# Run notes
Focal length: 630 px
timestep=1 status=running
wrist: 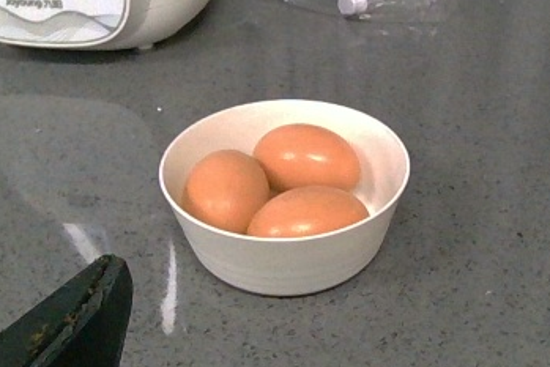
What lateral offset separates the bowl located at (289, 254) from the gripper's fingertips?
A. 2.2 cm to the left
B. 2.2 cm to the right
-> A
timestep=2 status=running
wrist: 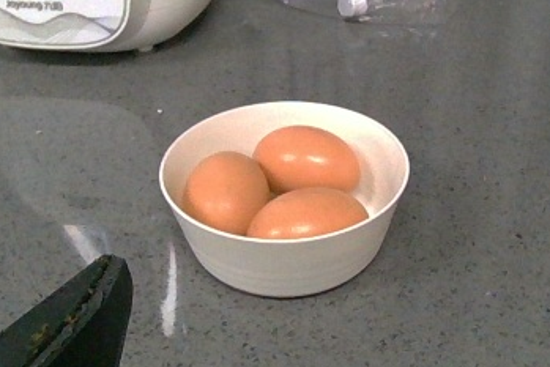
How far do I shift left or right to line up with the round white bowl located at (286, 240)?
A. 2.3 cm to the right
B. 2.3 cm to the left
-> B
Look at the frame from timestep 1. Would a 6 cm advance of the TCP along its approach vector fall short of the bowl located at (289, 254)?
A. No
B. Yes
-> B
